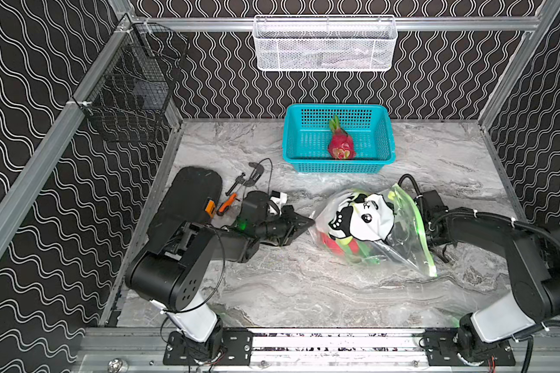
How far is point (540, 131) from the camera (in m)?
0.961
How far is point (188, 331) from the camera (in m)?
0.595
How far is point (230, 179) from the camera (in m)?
1.066
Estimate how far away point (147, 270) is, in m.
0.475
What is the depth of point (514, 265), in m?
0.488
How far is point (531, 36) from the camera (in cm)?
96.7
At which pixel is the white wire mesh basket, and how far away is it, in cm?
(324, 44), 105.3 cm
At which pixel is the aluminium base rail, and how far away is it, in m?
(241, 348), 0.757 m
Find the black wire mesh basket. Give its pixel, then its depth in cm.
(130, 89), 96.7 cm
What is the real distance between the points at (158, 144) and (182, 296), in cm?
81.5
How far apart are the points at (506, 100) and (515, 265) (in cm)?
84.6
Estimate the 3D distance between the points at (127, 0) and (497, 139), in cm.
129.5
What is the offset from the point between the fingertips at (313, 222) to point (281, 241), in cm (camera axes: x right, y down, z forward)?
-8.6, 4.3, -4.8
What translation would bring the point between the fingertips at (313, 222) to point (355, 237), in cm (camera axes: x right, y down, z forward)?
10.1, 1.3, -11.9
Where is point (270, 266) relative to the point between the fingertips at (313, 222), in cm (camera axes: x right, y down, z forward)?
-11.9, 11.8, -2.1
